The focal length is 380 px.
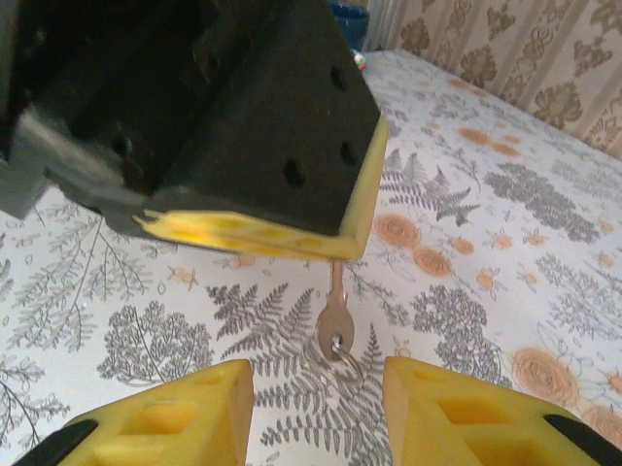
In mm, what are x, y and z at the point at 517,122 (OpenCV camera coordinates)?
(289, -156, 533)

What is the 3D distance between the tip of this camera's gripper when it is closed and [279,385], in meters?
0.129

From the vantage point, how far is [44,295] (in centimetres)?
22.9

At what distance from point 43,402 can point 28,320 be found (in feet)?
0.176

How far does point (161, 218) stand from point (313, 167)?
0.031 m

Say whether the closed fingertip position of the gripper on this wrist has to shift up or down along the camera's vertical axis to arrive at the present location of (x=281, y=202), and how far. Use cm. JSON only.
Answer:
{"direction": "up", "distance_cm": 4.1}

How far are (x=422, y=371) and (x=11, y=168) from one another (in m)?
0.088

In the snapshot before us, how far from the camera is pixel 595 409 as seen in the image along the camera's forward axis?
22.9 cm

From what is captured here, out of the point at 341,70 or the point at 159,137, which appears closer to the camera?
the point at 159,137

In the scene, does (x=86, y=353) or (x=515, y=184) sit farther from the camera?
(x=515, y=184)

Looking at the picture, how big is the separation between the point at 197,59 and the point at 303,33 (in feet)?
0.077

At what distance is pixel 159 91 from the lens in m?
0.063

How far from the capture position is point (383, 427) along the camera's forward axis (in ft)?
0.664

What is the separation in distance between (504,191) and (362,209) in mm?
361

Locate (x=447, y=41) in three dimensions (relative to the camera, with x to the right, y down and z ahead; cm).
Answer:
(22.9, -32.8, 64.4)

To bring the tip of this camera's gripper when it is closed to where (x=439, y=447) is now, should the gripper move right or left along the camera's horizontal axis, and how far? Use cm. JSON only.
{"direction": "right", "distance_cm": 1.8}

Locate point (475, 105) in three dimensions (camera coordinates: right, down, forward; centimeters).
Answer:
(24.0, -18.9, 55.9)

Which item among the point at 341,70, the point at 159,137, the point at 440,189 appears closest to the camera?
the point at 159,137

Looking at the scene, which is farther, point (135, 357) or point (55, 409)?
point (135, 357)

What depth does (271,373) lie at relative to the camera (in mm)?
215

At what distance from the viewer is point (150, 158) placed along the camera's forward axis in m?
0.062

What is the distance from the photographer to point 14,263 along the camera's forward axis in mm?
242

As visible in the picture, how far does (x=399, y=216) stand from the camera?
1.104 ft

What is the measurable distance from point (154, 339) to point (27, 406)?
0.064m

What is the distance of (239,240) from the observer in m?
0.086

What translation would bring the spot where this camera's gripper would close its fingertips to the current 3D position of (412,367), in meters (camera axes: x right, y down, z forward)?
(0.020, -0.006, -0.011)

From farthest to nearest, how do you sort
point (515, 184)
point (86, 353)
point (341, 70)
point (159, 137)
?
1. point (515, 184)
2. point (86, 353)
3. point (341, 70)
4. point (159, 137)
